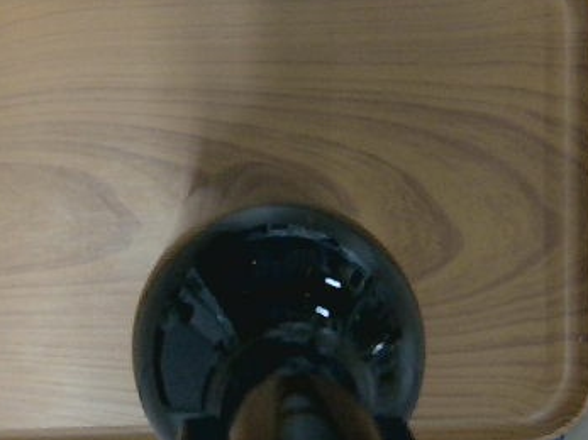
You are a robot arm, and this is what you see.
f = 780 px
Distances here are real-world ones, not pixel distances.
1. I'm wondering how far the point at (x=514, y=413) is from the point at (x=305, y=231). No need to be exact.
About 23 cm.
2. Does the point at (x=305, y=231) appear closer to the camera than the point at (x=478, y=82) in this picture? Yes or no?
Yes.
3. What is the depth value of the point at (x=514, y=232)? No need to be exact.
About 37 cm.
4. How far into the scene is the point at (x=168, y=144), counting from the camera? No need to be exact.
About 35 cm.
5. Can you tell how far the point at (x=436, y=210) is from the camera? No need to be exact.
About 36 cm.
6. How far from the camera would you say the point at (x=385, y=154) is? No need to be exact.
About 36 cm.
